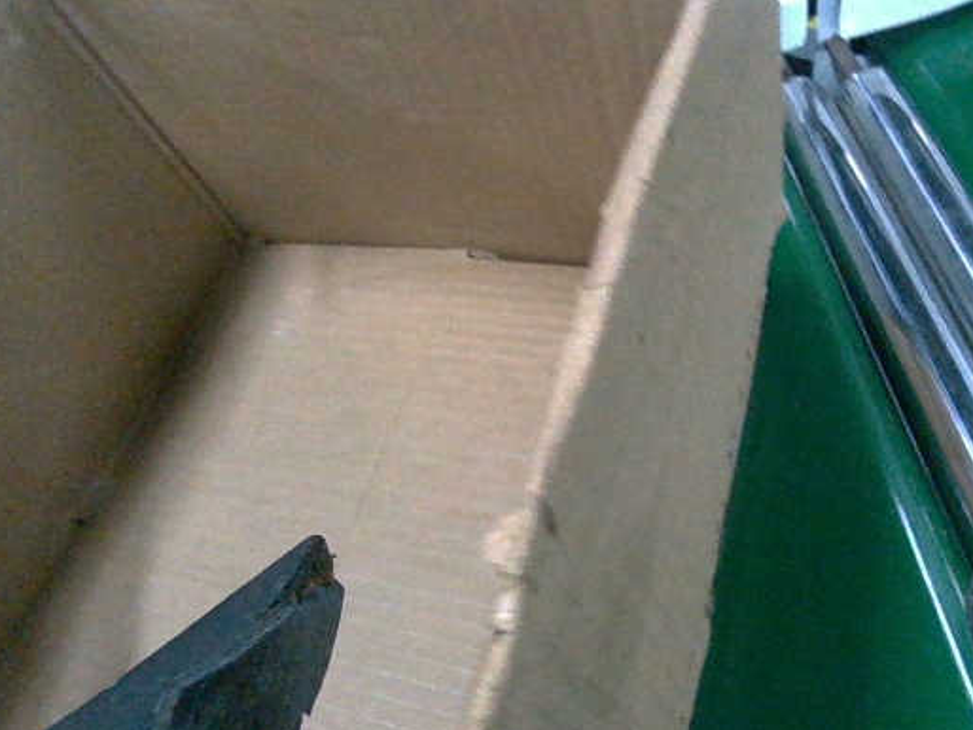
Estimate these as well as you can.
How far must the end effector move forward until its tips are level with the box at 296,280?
Around 31.8 centimetres forward.
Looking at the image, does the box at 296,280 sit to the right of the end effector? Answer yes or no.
no
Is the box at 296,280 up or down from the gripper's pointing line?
Move down.
